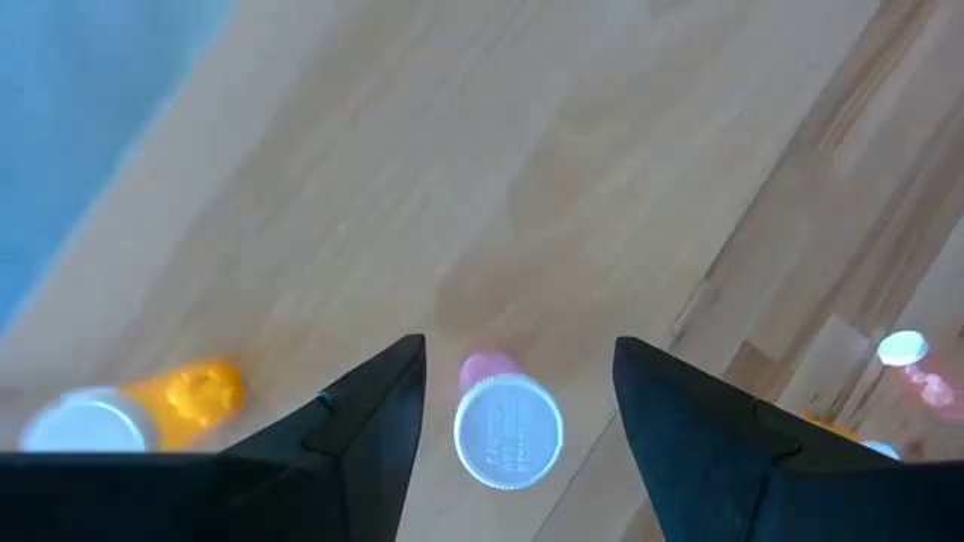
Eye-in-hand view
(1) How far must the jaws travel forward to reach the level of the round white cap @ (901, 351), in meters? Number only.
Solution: 0.206
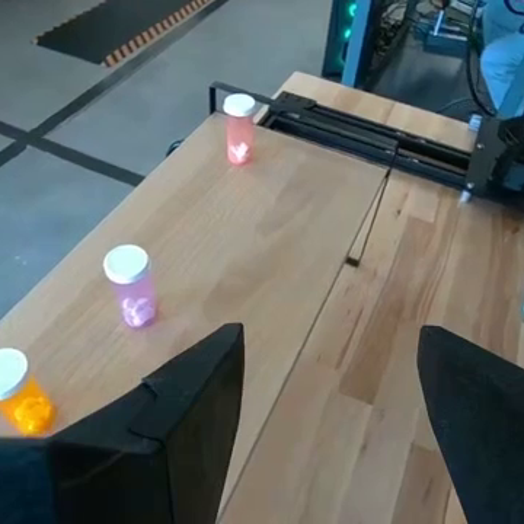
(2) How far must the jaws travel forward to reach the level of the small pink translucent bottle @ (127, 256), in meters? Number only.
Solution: 0.181
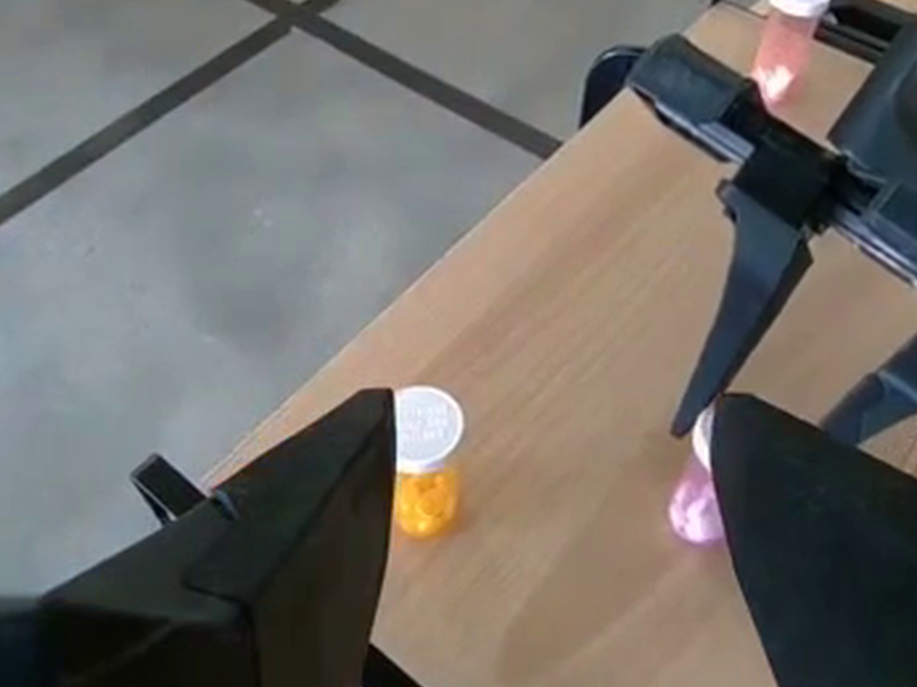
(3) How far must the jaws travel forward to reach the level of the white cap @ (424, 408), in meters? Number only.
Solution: 0.131
